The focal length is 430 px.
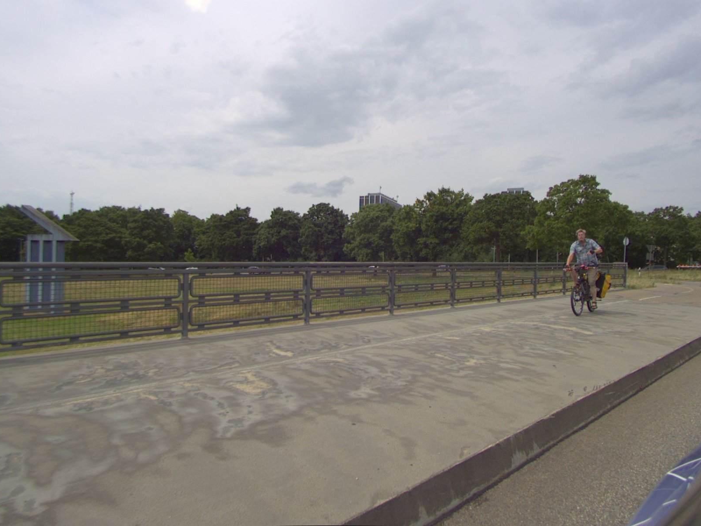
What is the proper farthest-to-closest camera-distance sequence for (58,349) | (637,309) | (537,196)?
1. (537,196)
2. (58,349)
3. (637,309)

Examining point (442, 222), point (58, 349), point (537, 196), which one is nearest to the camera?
point (58, 349)

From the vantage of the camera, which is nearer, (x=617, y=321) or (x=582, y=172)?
(x=617, y=321)

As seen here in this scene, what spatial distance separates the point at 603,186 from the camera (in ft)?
150

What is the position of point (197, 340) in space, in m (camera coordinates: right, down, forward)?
(-12.84, 6.25, 36.04)

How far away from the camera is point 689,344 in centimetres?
700

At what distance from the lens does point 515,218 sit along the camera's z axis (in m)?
53.7

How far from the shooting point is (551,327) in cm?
815

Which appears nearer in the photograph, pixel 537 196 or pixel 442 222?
pixel 537 196

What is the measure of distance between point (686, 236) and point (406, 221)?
178 ft

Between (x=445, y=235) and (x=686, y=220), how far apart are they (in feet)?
153

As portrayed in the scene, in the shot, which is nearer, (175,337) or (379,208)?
(175,337)

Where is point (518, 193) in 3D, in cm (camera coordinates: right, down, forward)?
(2100, -844, 5527)

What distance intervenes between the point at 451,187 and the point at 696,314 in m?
56.5

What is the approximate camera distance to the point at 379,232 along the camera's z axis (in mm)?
70822

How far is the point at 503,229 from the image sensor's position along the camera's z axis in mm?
55214

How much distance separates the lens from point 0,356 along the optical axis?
3391cm

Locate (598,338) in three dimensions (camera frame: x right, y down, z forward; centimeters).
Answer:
(397, 116, 715)

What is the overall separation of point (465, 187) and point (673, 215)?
43.3m

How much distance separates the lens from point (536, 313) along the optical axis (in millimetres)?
9851

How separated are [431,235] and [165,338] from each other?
126ft

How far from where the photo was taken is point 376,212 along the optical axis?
239 feet

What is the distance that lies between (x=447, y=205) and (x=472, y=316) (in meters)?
58.6
